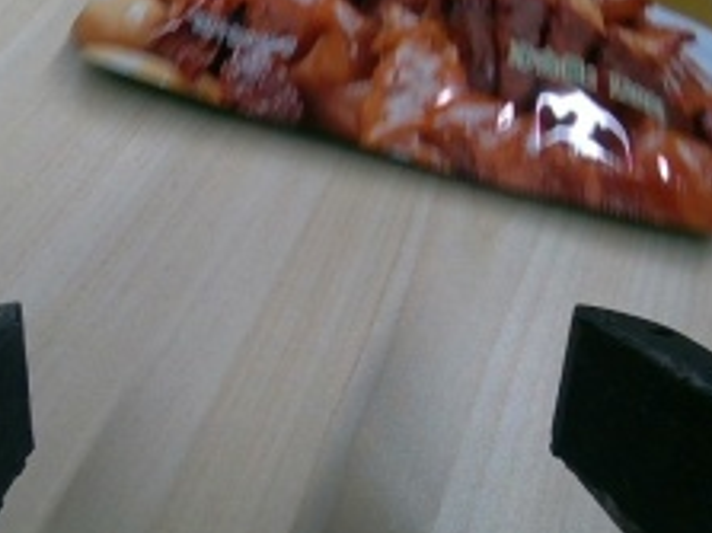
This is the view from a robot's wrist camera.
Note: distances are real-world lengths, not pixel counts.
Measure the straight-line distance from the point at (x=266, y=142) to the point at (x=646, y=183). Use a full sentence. A string stretched from the point at (x=266, y=142) to the point at (x=646, y=183) would measure 0.090 m.
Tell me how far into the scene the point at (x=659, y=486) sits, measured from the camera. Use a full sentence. Along the camera's viewing axis, the point at (x=659, y=486) is 0.085 m out.
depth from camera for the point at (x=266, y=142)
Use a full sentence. The image puts the point at (x=266, y=142) at a depth of 0.161 m.
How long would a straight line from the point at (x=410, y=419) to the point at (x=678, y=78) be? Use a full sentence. Taking depth into account, the point at (x=410, y=419) and the point at (x=678, y=78) are 0.121 m apart.
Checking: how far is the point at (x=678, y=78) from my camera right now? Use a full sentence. The point at (x=678, y=78) lies at roughly 0.197 m from the camera.
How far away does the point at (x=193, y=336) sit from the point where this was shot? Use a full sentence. The camera sees the point at (x=193, y=336) at a depth of 0.133 m.
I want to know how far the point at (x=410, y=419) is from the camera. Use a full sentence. The camera sees the point at (x=410, y=419) at a depth of 0.139 m.
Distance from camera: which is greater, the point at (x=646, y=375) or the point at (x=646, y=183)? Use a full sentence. Checking the point at (x=646, y=375) against the point at (x=646, y=183), the farther from the camera turns out to be the point at (x=646, y=183).
